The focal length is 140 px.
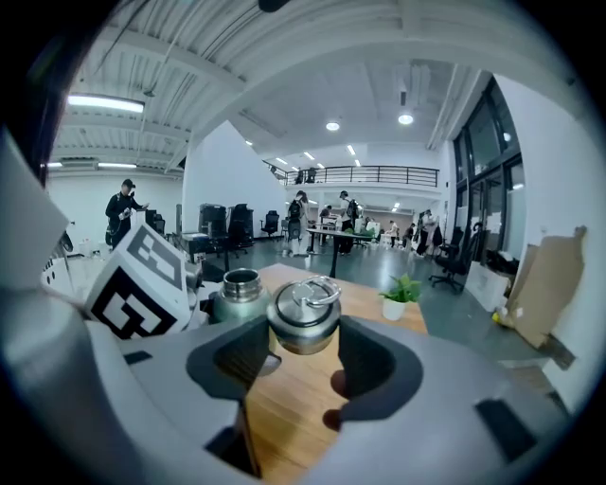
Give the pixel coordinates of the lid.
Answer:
(303, 315)

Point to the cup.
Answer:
(238, 295)

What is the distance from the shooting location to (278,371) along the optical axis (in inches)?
8.88
